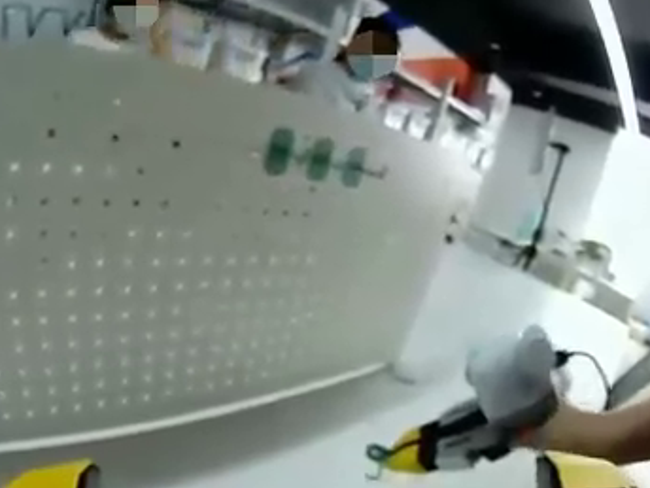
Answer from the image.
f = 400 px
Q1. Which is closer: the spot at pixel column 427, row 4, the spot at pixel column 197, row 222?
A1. the spot at pixel column 197, row 222

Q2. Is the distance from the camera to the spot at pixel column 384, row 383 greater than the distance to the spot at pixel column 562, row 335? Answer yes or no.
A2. no

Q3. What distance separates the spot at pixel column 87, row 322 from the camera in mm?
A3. 303 mm

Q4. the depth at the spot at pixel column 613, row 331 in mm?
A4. 1309 mm

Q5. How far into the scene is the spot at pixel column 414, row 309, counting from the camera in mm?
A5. 658 mm

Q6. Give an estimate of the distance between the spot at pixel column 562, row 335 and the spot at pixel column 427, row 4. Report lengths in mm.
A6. 3421 mm

